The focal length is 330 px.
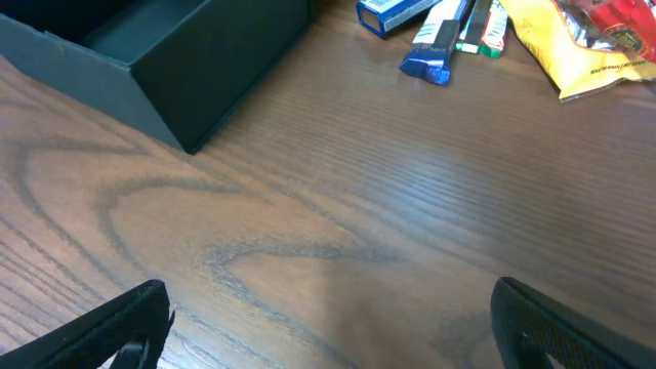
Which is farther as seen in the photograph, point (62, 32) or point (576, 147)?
point (62, 32)

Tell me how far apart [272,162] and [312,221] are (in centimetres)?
5.4

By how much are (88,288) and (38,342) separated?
0.537 ft

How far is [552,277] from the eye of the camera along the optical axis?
0.180 metres

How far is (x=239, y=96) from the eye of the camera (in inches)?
10.26

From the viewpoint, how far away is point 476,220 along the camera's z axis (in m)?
0.200

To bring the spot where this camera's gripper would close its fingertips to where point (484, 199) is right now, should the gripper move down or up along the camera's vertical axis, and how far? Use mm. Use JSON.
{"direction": "up", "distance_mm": 25}

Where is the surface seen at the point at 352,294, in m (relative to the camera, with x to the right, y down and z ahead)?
(0.015, 0.062, 0.183)

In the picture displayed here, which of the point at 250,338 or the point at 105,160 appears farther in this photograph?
the point at 105,160

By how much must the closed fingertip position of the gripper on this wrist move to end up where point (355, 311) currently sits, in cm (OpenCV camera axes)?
(1.6, 3.4, 8.4)

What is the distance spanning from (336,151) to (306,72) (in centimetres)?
8.5

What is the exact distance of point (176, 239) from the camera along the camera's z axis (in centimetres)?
20.7

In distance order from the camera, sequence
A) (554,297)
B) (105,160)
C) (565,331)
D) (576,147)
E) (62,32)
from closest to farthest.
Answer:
(565,331), (554,297), (576,147), (105,160), (62,32)

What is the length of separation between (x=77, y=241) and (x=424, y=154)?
0.234 meters

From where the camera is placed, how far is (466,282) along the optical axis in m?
0.182

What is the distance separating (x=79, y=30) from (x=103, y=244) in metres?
0.230

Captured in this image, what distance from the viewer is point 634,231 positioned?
0.189 metres

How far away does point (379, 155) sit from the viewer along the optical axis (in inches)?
9.01

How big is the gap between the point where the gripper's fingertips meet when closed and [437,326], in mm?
104

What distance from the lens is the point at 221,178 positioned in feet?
0.748

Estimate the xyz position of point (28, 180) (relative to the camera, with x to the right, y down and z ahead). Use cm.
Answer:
(-21.5, -0.2, 23.8)

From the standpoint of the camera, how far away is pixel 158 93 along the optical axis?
0.637ft

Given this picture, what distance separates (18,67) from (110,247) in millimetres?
207

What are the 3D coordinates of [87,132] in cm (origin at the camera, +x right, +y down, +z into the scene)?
(-18.6, -3.9, 25.8)

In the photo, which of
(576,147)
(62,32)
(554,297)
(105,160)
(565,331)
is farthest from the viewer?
(62,32)

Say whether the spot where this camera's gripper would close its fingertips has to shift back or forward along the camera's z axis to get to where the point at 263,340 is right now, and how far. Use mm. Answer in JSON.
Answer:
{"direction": "forward", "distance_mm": 79}

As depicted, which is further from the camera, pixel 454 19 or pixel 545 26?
pixel 454 19
